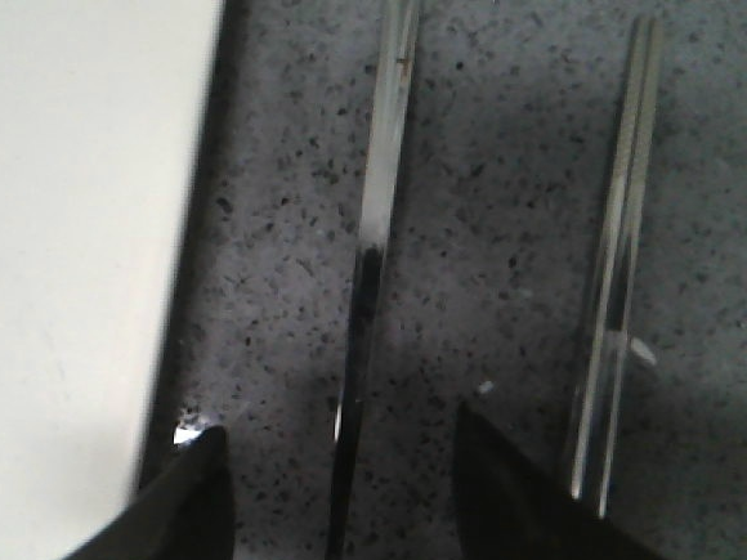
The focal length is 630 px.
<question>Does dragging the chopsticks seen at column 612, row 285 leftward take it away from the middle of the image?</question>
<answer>No</answer>
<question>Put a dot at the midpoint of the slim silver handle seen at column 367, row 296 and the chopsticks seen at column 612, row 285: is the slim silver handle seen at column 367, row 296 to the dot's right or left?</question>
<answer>Left</answer>
